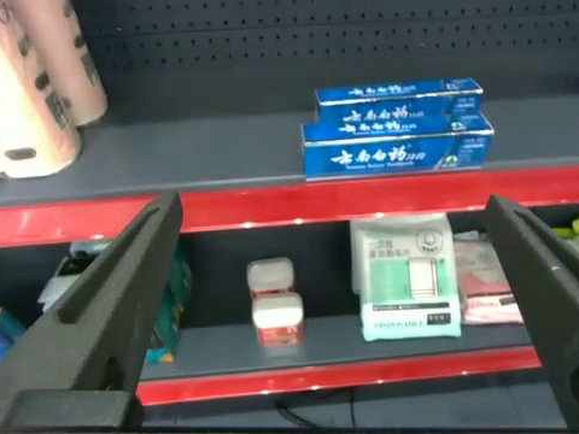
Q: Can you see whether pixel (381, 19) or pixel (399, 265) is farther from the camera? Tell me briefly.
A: Probably pixel (399, 265).
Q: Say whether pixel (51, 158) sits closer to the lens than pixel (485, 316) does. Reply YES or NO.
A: YES
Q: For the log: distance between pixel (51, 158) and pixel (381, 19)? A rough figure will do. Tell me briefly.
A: Looks like 48 cm.
